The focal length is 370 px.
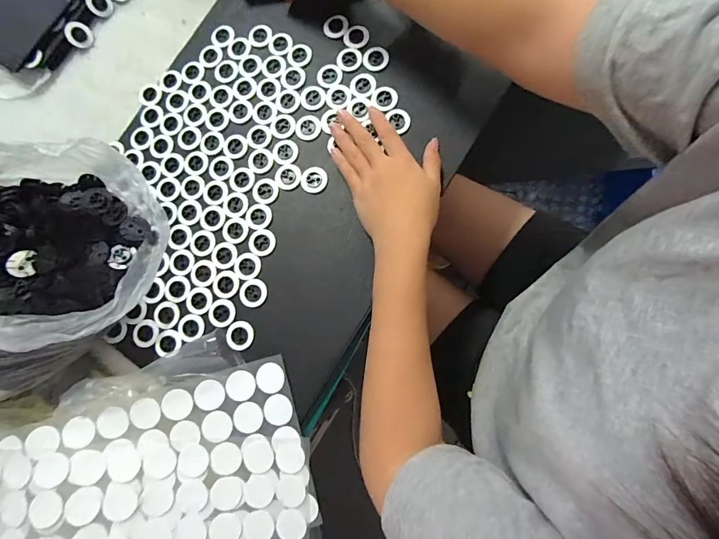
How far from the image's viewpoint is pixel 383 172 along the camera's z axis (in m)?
0.352

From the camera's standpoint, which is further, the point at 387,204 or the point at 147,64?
the point at 147,64

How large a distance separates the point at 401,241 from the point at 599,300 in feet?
0.537

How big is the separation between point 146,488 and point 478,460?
11.58 inches

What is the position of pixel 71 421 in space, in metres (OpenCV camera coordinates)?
(-0.264, 0.139, 0.342)

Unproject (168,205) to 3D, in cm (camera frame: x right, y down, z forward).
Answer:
(-21.2, -7.0, 41.1)

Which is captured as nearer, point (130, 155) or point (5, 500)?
point (5, 500)

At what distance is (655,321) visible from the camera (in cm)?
25.2

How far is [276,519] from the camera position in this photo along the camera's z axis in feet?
1.143

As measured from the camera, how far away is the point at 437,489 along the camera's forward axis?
26.8cm

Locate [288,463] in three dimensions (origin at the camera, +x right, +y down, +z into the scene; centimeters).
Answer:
(-6.7, 18.3, 35.2)

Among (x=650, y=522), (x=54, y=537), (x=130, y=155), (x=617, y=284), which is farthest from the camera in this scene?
(x=130, y=155)

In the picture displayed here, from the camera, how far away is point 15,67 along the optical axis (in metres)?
0.451

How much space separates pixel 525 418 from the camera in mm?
302

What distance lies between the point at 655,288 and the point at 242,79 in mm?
446

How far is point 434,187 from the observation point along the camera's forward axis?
350 mm

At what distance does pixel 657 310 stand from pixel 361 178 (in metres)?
0.264

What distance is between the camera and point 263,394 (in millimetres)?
362

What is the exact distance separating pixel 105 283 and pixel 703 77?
491 millimetres

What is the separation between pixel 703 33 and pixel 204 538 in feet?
1.723

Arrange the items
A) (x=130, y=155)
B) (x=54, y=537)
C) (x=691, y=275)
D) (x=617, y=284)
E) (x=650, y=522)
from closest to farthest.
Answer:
(x=650, y=522) < (x=691, y=275) < (x=617, y=284) < (x=54, y=537) < (x=130, y=155)

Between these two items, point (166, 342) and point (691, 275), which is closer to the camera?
point (691, 275)

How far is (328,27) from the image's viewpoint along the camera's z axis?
42.5 centimetres
